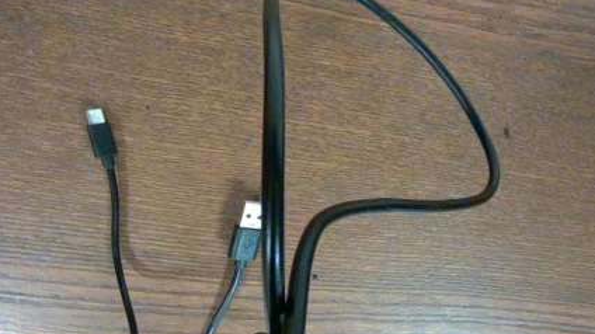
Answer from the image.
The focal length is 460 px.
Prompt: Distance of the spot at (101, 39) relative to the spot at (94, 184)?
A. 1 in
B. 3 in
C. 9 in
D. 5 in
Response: B.

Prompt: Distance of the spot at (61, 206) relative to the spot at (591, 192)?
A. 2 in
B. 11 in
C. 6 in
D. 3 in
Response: B.

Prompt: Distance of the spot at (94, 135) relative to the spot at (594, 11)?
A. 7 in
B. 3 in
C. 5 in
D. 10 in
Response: D.

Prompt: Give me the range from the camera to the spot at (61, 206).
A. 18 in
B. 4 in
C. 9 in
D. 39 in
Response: C.

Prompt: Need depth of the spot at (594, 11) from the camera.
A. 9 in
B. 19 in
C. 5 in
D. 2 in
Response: A.

